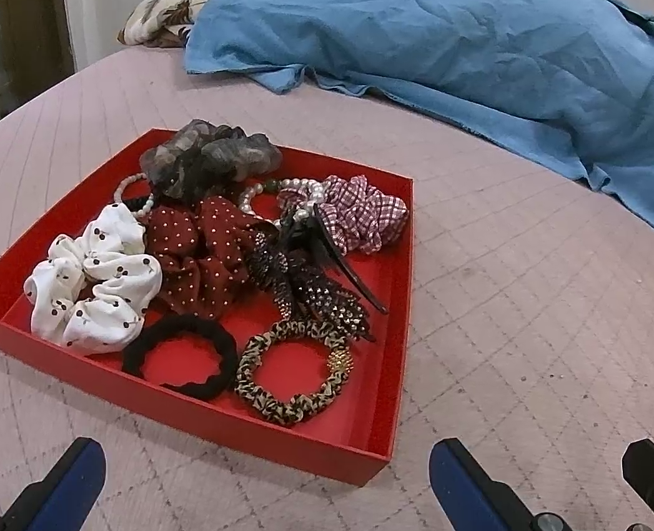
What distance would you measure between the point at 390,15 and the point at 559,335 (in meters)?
0.526

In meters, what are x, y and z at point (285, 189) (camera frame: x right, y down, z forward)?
(-0.030, -0.057, 0.283)

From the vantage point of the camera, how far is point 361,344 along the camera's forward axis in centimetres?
21.3

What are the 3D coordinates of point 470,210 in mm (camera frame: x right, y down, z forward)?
(142, -58, 362)

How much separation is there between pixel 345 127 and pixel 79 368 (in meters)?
0.406

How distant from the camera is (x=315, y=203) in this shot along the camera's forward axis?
24.8cm

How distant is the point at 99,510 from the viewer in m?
0.124

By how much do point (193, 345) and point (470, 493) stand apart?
0.515 ft

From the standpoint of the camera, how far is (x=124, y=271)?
0.179 metres

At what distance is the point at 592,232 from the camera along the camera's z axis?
40.5cm

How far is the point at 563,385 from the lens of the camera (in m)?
0.223

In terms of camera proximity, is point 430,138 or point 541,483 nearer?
point 541,483

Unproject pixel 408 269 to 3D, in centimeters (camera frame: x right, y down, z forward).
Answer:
(4.7, 0.1, 21.8)

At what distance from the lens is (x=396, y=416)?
0.480 feet

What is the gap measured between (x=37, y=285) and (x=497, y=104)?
644mm

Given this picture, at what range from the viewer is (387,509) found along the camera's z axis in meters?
0.149

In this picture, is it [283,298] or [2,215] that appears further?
[2,215]

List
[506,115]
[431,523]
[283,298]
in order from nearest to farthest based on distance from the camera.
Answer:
[431,523], [283,298], [506,115]

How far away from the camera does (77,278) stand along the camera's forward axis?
173 mm

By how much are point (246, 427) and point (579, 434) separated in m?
0.212

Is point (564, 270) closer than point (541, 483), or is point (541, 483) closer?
point (541, 483)

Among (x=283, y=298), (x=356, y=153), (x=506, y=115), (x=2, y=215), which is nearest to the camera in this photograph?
(x=283, y=298)

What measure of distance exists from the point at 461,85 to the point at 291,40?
0.906 ft
